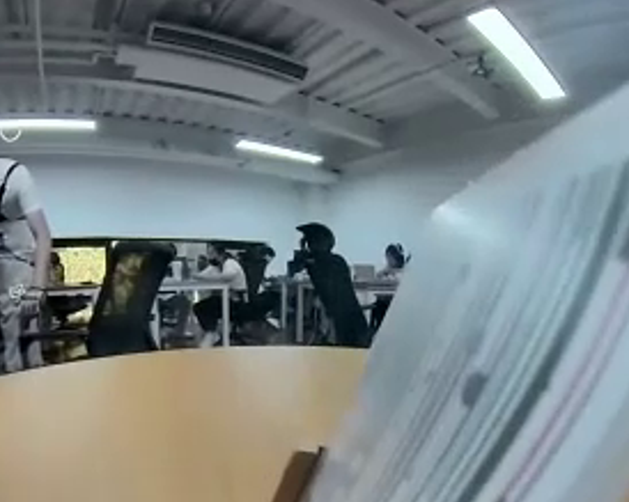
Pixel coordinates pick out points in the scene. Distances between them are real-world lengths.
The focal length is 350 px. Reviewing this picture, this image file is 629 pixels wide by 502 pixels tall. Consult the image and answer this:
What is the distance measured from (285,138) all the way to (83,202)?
121.65 inches

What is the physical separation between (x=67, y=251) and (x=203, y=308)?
258.8cm

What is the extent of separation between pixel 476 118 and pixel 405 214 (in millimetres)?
1452

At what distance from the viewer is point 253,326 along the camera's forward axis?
4172 mm

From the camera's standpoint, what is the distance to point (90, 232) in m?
4.677

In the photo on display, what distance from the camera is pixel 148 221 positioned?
5.089 m

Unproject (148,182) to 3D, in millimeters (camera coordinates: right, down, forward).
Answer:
(-2442, -1129, 5073)

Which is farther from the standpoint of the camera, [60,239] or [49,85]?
[60,239]

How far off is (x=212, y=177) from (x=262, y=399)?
18.172ft

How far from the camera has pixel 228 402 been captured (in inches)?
12.79

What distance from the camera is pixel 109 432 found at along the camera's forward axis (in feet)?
0.797

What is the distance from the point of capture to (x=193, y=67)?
10.103ft

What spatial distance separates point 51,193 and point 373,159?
14.922ft

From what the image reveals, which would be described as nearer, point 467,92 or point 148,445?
point 148,445

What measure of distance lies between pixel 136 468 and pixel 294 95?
459.8 centimetres

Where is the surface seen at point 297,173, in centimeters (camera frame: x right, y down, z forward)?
(-26.1, -122.2, 560.4)

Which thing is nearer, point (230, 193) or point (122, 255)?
point (122, 255)

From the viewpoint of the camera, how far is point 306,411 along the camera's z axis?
0.313 m

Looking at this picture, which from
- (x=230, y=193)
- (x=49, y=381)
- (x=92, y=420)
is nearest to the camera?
(x=92, y=420)

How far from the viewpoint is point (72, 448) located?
0.211 meters

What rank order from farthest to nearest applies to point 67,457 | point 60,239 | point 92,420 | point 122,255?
point 60,239 > point 122,255 > point 92,420 > point 67,457

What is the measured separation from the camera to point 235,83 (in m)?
3.447

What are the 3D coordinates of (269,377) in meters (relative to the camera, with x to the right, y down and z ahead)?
(-0.056, 0.153, 0.403)
